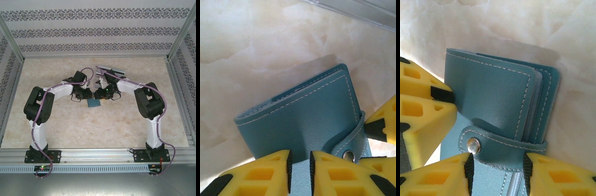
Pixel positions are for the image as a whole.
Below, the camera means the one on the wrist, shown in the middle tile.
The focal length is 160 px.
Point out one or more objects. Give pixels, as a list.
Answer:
- clear tray (384, 16)

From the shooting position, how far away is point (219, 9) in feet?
0.264

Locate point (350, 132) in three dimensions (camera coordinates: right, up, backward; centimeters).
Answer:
(3.4, -2.3, -10.5)

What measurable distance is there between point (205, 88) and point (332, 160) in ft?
0.241

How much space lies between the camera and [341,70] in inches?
3.89

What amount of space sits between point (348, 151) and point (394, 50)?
9.6cm

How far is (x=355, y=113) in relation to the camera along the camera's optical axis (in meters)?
0.106

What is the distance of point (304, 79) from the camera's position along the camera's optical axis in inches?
4.17

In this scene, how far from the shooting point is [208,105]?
0.279 feet

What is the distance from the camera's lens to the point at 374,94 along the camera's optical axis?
5.28 inches

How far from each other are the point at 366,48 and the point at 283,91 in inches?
2.95

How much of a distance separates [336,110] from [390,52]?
0.081 metres

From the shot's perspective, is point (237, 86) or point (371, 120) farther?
point (371, 120)

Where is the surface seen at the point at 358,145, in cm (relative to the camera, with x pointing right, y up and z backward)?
(4.1, -3.2, -10.8)

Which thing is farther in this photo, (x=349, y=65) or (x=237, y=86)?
(x=349, y=65)

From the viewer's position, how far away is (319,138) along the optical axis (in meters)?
0.096

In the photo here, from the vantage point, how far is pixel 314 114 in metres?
0.093
